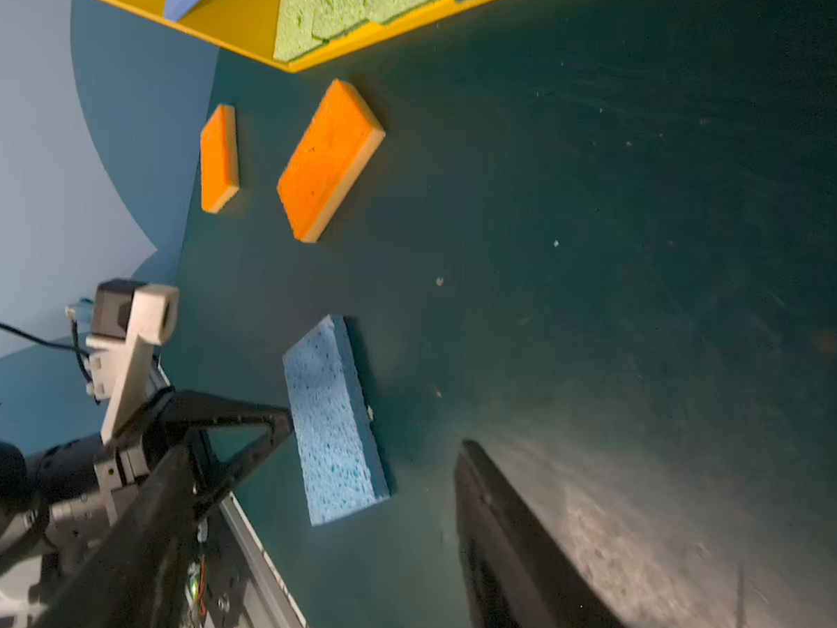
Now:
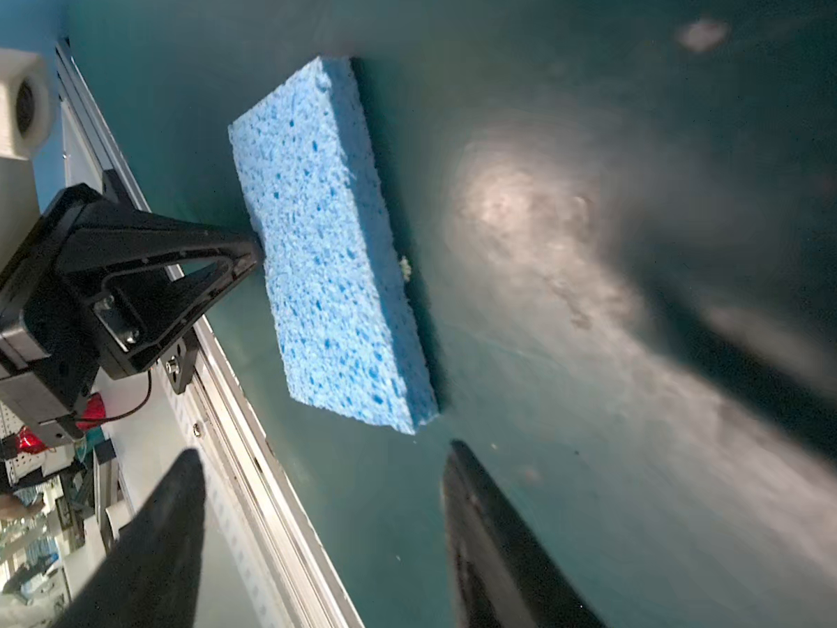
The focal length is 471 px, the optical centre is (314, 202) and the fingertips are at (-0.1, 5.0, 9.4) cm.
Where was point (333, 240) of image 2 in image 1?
[335, 402]
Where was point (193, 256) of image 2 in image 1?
[245, 422]
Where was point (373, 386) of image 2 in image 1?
[355, 481]
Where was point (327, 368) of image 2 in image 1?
[332, 486]
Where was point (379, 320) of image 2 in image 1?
[356, 438]
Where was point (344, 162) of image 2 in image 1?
[340, 360]
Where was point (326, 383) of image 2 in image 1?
[332, 497]
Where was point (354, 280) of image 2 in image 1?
[345, 420]
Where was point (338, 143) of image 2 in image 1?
[337, 351]
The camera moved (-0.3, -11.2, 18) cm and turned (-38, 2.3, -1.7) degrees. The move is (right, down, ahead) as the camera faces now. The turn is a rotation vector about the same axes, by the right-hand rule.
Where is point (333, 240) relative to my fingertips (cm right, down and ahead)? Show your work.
In image 1: (335, 402)
Lens distortion: small, but non-square pixels can throw off triangulation
Depth by eye ≈ 16.1 cm
Right of the camera = (x - centre x) × depth / focal length = (333 - 314) × 16.1 / 471 = 0.6 cm
Down from the camera = (y - centre y) × depth / focal length = (240 - 202) × 16.1 / 471 = 1.3 cm
From the fingertips = (right, down, depth) - fingertips = (0.6, 1.3, 16.1) - (-0.1, 5.0, 9.4) = (0.7, -3.7, 6.7) cm
Between the fingers? no
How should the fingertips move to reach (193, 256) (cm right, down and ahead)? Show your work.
In image 1: (245, 422)
Lens distortion: small, but non-square pixels can throw off triangulation
Depth by eye ≈ 19.6 cm
Right of the camera ≈ -5.1 cm
Down from the camera ≈ 2.1 cm
From the fingertips = (right, down, depth) - fingertips = (-5.1, 2.1, 19.6) - (-0.1, 5.0, 9.4) = (-5.0, -2.9, 10.2) cm
Between the fingers? no
